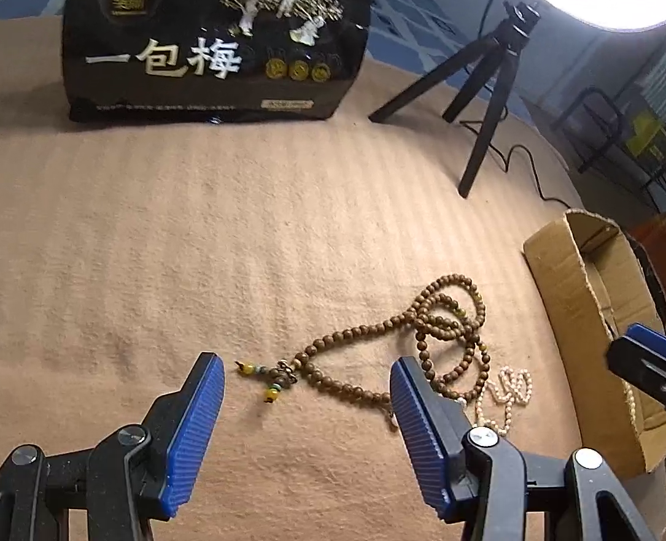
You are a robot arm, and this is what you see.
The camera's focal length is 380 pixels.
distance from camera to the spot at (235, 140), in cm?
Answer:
~27.7 cm.
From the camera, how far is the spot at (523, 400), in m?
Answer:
~0.255 m.
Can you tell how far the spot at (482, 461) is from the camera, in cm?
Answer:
~7.2 cm.
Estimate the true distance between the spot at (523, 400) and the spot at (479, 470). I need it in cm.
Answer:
~22.4 cm.
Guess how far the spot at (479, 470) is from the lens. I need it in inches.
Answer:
~2.8 in.
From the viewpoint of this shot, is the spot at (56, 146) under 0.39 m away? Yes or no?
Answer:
Yes.
